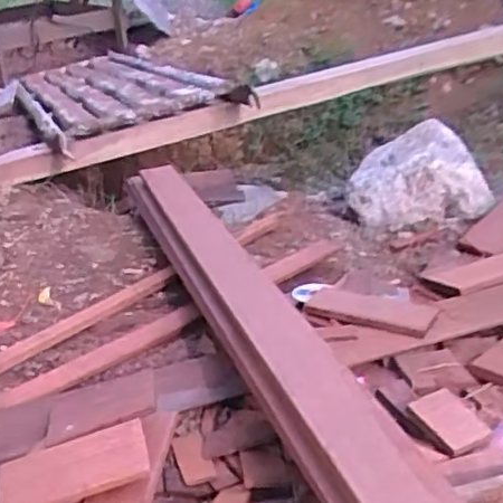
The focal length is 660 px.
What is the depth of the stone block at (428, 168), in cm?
113.8
